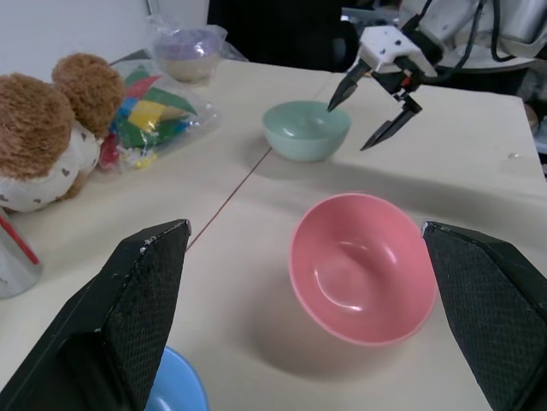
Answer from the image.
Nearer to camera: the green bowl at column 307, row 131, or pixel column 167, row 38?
the green bowl at column 307, row 131
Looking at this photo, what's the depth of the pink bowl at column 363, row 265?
32.0 cm or so.
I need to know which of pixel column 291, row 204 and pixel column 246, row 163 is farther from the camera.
Pixel column 246, row 163 is the more distant one.
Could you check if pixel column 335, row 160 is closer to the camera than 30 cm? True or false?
False.
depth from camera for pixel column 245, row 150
The camera is 48.9 cm from pixel column 245, row 150.
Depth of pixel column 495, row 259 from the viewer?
Its depth is about 7.0 cm.
